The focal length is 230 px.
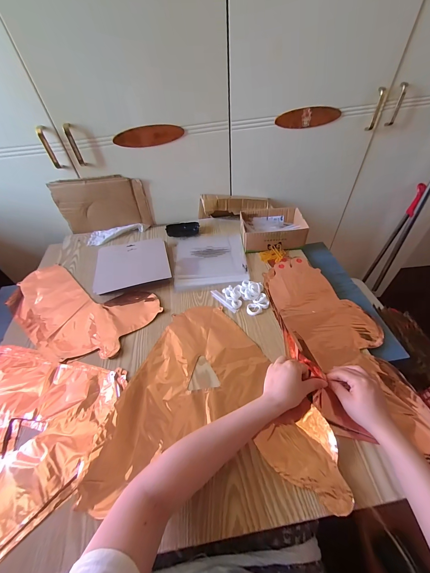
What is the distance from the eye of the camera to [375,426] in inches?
13.91

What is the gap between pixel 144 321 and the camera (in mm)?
566

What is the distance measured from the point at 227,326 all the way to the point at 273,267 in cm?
22.2

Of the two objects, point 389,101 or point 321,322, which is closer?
point 321,322

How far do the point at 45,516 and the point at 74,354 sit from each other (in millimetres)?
256

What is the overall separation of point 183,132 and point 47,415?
76.4cm

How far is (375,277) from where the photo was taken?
3.884 ft

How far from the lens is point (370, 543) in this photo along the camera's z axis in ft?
1.824

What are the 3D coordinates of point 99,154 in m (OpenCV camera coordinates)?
(-0.340, -0.389, 0.689)

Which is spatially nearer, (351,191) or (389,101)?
(389,101)

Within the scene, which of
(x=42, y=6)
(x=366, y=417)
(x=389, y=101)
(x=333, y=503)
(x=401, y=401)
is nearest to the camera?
(x=333, y=503)

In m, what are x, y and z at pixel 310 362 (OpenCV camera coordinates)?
(0.186, 0.148, 0.453)

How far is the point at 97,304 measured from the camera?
61.2 cm

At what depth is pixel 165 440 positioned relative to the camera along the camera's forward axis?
40.0 centimetres

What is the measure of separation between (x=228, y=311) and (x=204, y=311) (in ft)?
0.190

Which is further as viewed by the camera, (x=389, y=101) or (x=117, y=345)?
(x=389, y=101)

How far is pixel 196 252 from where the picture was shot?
0.727 m

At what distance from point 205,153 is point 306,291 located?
675mm

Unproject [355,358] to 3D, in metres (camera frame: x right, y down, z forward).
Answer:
(0.280, 0.144, 0.467)

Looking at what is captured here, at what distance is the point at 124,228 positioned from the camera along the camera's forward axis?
0.802 meters

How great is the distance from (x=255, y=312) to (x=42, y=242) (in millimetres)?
1316

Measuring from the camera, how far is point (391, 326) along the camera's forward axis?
2.544 feet

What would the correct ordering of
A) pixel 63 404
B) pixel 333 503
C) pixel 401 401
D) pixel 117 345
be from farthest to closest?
pixel 117 345 → pixel 63 404 → pixel 401 401 → pixel 333 503
